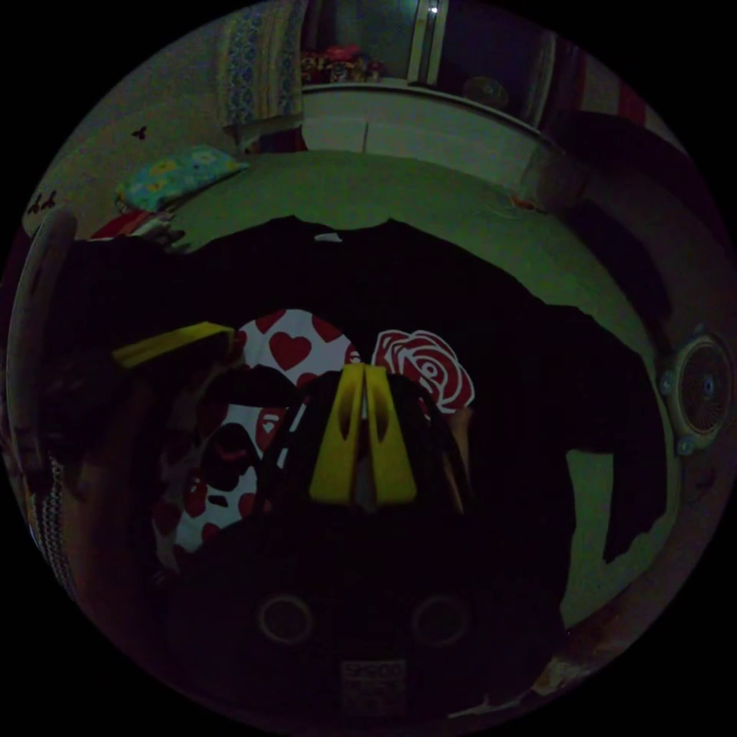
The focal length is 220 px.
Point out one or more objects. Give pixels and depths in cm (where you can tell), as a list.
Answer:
- bed (385, 187): 54.1 cm
- fan (703, 385)
- shirt (523, 361): 24.5 cm
- rose (425, 368): 24.2 cm
- pillow (180, 175)

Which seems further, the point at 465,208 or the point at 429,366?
the point at 465,208

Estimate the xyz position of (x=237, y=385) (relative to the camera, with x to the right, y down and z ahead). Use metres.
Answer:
(-0.156, 0.011, 0.221)

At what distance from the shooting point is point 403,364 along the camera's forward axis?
0.244 meters

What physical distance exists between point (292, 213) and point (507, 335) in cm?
53.0

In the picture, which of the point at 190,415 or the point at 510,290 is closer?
the point at 190,415

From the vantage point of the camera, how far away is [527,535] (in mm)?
153

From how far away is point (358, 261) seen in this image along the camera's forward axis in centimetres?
31.1

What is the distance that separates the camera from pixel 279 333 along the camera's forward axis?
0.253 meters

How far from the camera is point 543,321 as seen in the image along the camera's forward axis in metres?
0.279

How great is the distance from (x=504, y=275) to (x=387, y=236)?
22.1 cm

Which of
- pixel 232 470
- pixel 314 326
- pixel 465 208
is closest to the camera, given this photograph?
pixel 232 470

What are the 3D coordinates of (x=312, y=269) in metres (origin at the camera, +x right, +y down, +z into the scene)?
(-0.091, -0.164, 0.299)

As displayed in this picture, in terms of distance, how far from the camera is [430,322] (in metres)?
0.269

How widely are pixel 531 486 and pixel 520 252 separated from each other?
534mm

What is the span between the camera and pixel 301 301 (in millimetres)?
275

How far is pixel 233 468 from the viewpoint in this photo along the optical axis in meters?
0.183

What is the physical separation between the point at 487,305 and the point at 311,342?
0.258 meters
